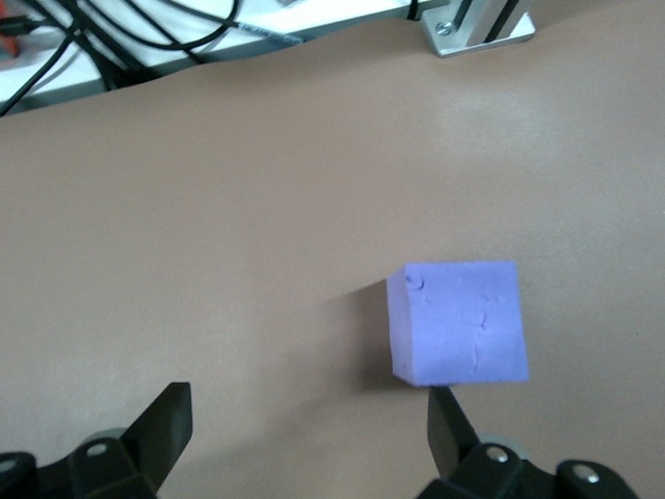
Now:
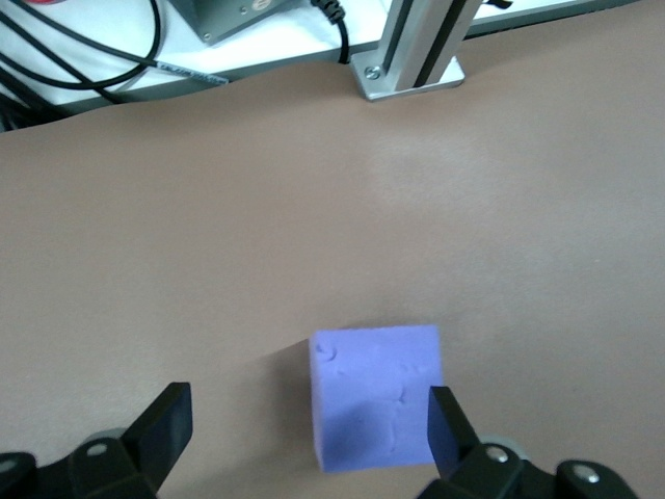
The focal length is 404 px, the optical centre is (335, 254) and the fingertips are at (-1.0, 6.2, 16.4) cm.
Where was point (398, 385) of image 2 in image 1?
[480, 313]
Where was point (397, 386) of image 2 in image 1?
[479, 313]
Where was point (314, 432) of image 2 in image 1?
[393, 358]
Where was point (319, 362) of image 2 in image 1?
[409, 290]
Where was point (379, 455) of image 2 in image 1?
[464, 373]
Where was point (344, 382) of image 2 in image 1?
[432, 308]
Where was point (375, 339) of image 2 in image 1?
[460, 272]
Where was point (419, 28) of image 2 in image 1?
out of view
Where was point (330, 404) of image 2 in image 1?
[420, 327]
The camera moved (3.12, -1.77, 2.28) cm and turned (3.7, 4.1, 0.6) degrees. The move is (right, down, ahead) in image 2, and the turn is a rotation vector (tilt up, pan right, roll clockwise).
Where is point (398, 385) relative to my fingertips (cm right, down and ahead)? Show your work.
In image 1: (480, 313)
Lens distortion: small
Without the rotation = (480, 313) rotated by (-3.7, -4.1, -0.6) degrees = (450, 337)
Disparity in x = 450 − 398 = 52 px
Pixels from centre = 450 − 335 = 115 px
Depth = (focal length × move right − pixels from centre × move ahead) ÷ disparity = (404 × 3.12 − 115 × 2.28) ÷ 52 = (1260.48 − 262.2) ÷ 52 = 998.28 ÷ 52 = 19.2 cm
Right of the camera = (x − centre x) × depth ÷ focal length = (398 − 335) × 19.2 ÷ 404 = 3.0 cm
Down from the camera = (y − centre y) × depth ÷ focal length = (385 − 254) × 19.2 ÷ 404 = 6.2 cm
Offset = (right, down, depth) − fingertips = (3.0, 6.2, 19.2) − (-1.0, 6.2, 16.4) = (4.0, 0.0, 2.8) cm
If I closed now, would that point be between the fingertips? no
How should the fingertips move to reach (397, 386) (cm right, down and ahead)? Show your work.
In image 1: (479, 313)
Lens distortion: small
Without the rotation = (479, 313) rotated by (-3.7, -4.1, -0.6) degrees = (449, 337)
Disparity in x = 449 − 397 = 52 px
Pixels from centre = 449 − 335 = 114 px
Depth = (focal length × move right − pixels from centre × move ahead) ÷ disparity = (404 × 3.12 − 114 × 2.28) ÷ 52 = (1260.48 − 259.92) ÷ 52 = 1000.56 ÷ 52 = 19.2 cm
Right of the camera = (x − centre x) × depth ÷ focal length = (397 − 335) × 19.2 ÷ 404 = 2.9 cm
Down from the camera = (y − centre y) × depth ÷ focal length = (386 − 254) × 19.2 ÷ 404 = 6.3 cm
Offset = (right, down, depth) − fingertips = (2.9, 6.3, 19.2) − (-1.0, 6.2, 16.4) = (3.9, 0.1, 2.8) cm
If I closed now, would that point be between the fingertips? no
